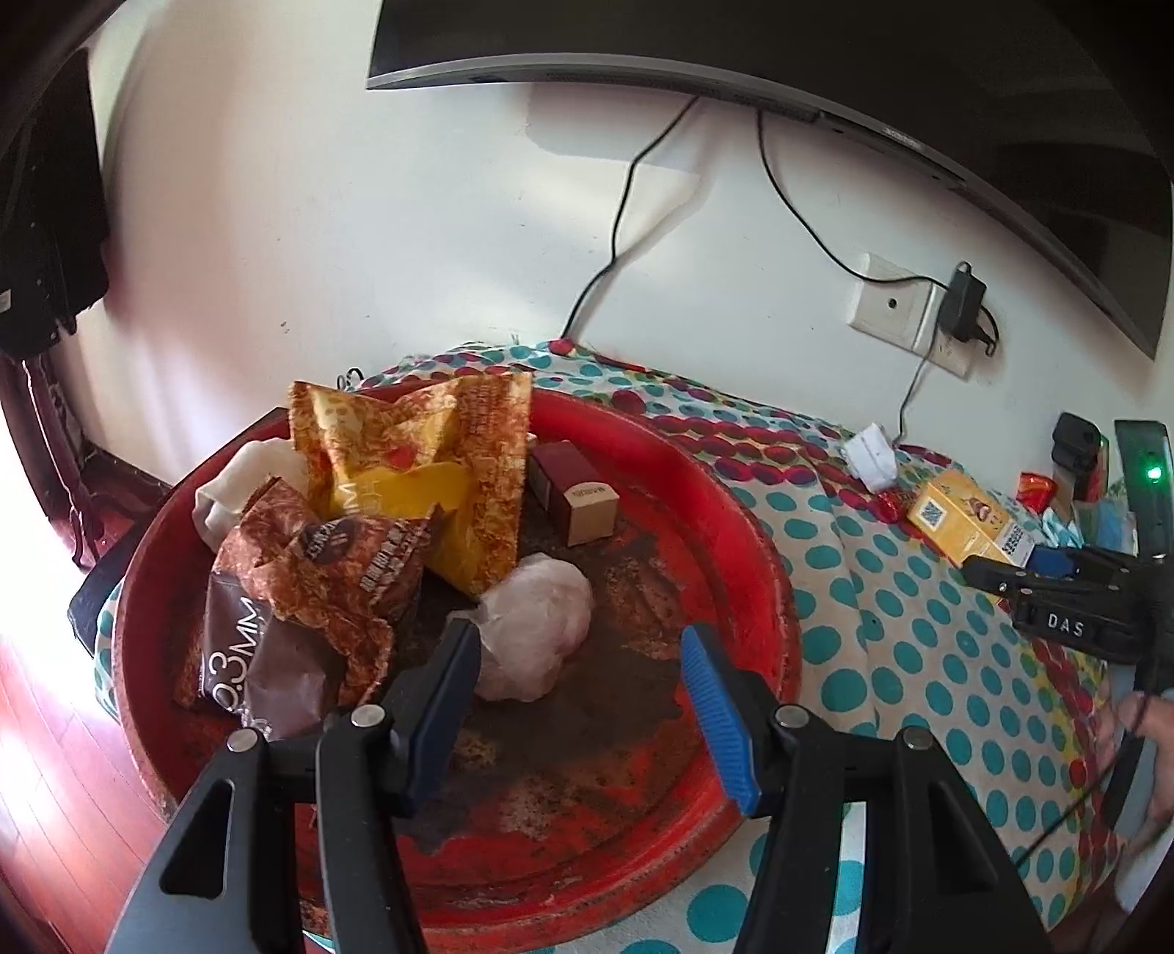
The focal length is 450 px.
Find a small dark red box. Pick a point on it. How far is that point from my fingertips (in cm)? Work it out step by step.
Where the fingertips would meet: pixel (578, 623), depth ≈ 13.1 cm
Small dark red box: pixel (577, 500), depth ≈ 23.2 cm
Ahead = object depth - fingertip depth = 23.2 - 13.1 = 10.1 cm
Right of the fingertips ≈ -0.1 cm
Down from the fingertips ≈ -3.8 cm
Distance = sqrt(ahead^2 + right^2 + down^2) = sqrt(10.1^2 + (-0.1)^2 + (-3.8)^2) = 10.8 cm
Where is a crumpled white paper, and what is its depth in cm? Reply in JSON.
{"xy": [870, 456], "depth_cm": 32.8}
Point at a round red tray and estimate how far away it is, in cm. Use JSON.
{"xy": [742, 514], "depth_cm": 22.8}
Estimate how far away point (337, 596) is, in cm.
12.1
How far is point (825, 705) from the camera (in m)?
0.175
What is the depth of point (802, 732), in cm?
6.7
